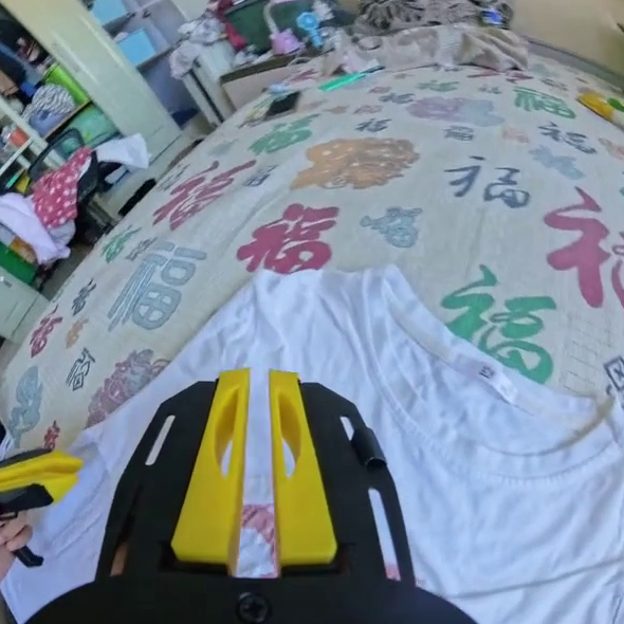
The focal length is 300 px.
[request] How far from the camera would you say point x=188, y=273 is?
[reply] roughly 37.8 cm
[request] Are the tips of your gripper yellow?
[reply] Yes, they are yellow.
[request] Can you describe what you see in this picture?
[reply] A white T-shirt is spread out in front of my black and yellow gripper on a bed covered with colorful Chinese characters, with cluttered shelves and clothes in the background.
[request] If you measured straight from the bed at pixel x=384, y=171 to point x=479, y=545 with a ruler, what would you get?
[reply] roughly 41.7 cm
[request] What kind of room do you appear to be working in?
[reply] A cluttered bedroom
